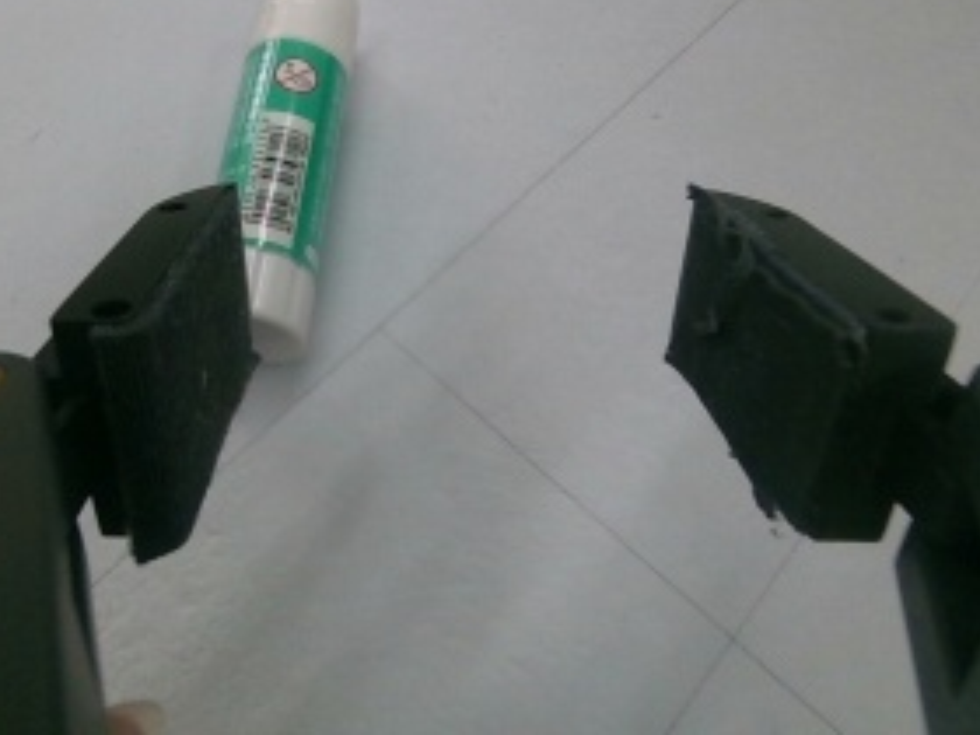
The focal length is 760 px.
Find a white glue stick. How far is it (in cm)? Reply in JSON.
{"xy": [295, 71], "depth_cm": 16.9}
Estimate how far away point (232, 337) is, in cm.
10.7
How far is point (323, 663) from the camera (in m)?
0.136
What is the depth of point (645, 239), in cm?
18.0
